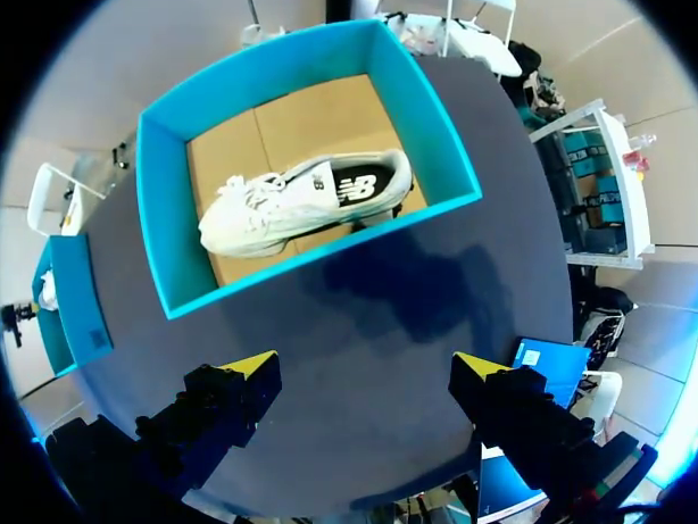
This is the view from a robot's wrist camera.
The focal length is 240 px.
(1) I need the actual distance from point 375,372 to point 458,406, not the on-screen one. Reply in plain English.
Solution: The 3D distance between point 375,372 and point 458,406 comes to 20.0 cm.
(2) Point 481,124 and point 381,75: which is further from the camera? Reply in plain English.
Solution: As for point 481,124 and point 381,75, the farther away is point 481,124.
(3) Relative to point 356,180, how far back does point 458,406 sit? Reply in plain English.
Solution: The depth of point 458,406 minus the depth of point 356,180 comes out to 7.4 cm.
(4) What's the straight distance from point 481,124 over to point 356,180? Reply in plain English.
Solution: distance from point 481,124 to point 356,180 is roughly 30.0 cm
(5) Please give distance of point 350,279 from point 381,75. Reply in plain English.
Solution: The 3D distance between point 350,279 and point 381,75 comes to 33.2 cm.
(6) What's the depth to point 224,180? Reply in plain English.
Solution: From the viewpoint of this photo, point 224,180 is 33.8 cm away.
